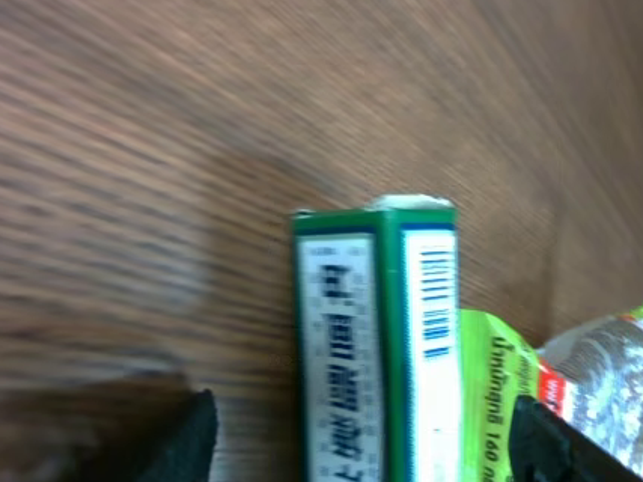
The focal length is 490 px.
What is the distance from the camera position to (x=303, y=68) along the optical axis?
0.12 m

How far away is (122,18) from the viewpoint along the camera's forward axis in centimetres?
9.3

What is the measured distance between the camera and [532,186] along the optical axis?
0.22 meters

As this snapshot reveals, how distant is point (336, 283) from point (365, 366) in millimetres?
18

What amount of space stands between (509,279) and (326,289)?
124 mm

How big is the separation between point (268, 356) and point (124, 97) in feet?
0.20

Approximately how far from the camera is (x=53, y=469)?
0.08 metres

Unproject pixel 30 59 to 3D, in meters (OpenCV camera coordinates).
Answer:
(-0.047, -0.029, 0.082)

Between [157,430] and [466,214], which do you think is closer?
[157,430]

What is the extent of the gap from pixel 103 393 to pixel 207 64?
0.222 ft

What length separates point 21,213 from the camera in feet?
0.27

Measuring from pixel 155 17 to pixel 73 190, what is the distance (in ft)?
0.12

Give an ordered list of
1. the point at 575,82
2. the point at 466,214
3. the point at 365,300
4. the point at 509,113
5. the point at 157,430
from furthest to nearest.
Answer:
the point at 575,82 > the point at 509,113 > the point at 466,214 > the point at 365,300 > the point at 157,430

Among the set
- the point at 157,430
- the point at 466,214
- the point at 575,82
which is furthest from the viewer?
the point at 575,82

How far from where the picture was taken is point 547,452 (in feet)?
0.24

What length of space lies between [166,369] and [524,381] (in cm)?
10.2

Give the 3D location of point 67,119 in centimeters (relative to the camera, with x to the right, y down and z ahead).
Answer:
(-4.3, -2.1, 8.6)

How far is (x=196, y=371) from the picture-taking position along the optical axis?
0.10m

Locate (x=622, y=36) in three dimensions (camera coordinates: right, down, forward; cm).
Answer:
(22.6, -15.3, 34.6)

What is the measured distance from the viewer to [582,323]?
0.27 meters

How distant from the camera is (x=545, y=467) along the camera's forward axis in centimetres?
7.3

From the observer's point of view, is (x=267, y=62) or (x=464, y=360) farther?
(x=464, y=360)

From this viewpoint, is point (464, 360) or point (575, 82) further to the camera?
point (575, 82)
